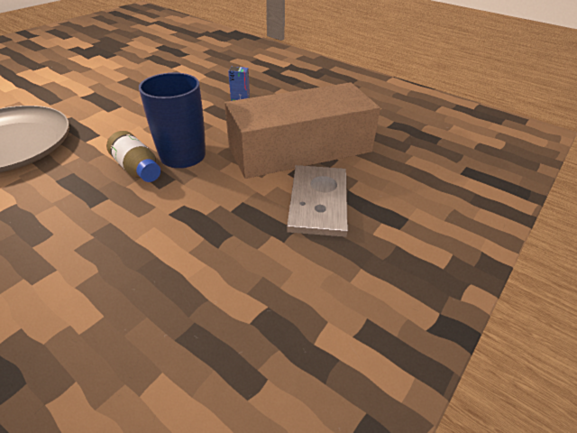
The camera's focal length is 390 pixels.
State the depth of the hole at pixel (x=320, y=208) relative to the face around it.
0.9 cm.
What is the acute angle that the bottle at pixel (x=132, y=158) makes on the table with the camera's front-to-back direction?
43 deg.
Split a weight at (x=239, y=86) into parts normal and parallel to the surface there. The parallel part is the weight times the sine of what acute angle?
90 deg.
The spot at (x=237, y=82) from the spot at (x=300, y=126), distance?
21.6 cm.
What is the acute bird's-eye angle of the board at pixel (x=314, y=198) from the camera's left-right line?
85 deg.
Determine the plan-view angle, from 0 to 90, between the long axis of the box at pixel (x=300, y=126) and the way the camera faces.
68 deg.
